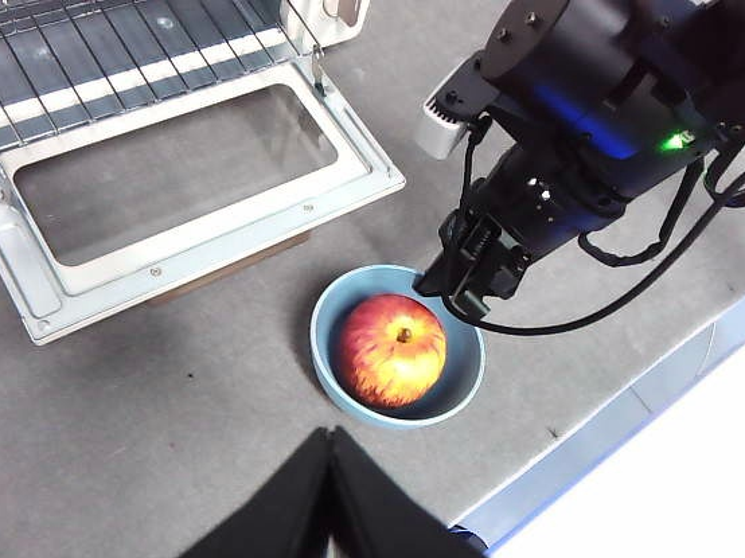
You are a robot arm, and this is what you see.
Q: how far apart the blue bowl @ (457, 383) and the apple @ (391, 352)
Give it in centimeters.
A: That's roughly 5.7 cm.
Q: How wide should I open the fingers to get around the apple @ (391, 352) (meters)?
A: Roughly 0.071 m.
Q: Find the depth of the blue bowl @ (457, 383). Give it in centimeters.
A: Looks like 41.8 cm.
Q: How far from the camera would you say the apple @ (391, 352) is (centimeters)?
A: I'd say 39.5 cm.
